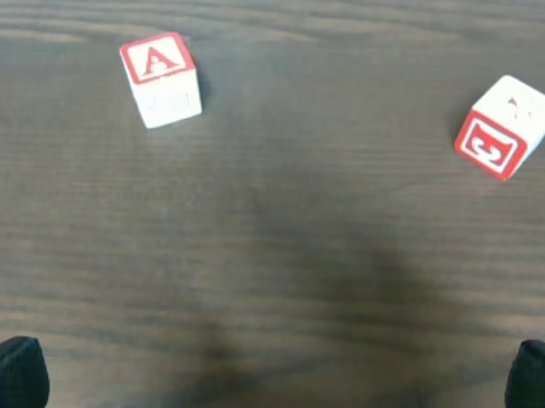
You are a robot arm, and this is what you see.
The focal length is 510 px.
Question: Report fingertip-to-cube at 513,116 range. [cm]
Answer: 17.8 cm

